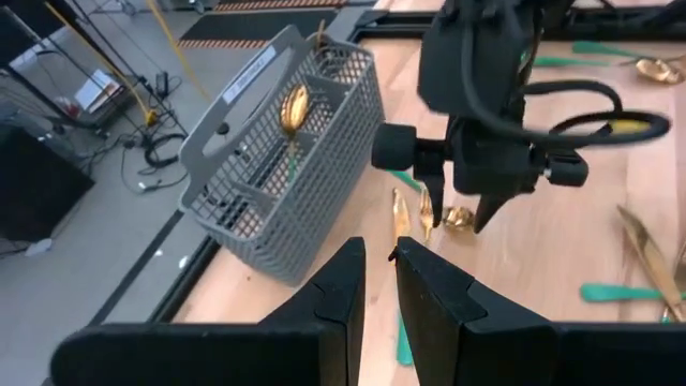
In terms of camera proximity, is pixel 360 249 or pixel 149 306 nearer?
pixel 360 249

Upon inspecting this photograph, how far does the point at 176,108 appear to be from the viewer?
7.723 ft

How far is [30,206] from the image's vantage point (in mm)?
1848

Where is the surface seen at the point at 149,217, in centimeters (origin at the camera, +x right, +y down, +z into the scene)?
(-103.2, 10.8, 181.5)

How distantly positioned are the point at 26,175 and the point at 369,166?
2131 mm

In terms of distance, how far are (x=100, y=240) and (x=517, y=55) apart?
2.15m

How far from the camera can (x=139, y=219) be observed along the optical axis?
1823 mm

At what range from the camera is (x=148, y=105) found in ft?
8.08

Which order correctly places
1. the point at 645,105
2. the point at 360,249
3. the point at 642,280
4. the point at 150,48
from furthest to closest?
the point at 150,48 → the point at 645,105 → the point at 642,280 → the point at 360,249

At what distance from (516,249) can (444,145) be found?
185mm

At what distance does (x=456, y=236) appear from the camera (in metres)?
0.44

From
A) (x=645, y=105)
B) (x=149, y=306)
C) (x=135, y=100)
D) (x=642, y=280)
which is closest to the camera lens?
(x=642, y=280)

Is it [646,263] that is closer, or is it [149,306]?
[646,263]

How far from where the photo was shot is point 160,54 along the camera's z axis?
290.4 centimetres

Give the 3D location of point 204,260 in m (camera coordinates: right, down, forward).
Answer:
(-0.207, 0.093, 0.507)

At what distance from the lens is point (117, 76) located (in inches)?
95.28

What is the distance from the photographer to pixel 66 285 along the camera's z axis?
1.68 meters

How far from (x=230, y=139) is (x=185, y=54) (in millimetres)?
2864

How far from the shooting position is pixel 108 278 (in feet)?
5.38

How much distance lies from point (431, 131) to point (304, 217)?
0.26m

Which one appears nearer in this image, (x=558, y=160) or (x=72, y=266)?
(x=558, y=160)

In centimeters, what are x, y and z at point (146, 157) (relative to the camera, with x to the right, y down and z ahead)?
(-122.1, -24.2, 211.3)

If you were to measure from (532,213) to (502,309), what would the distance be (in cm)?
42.3
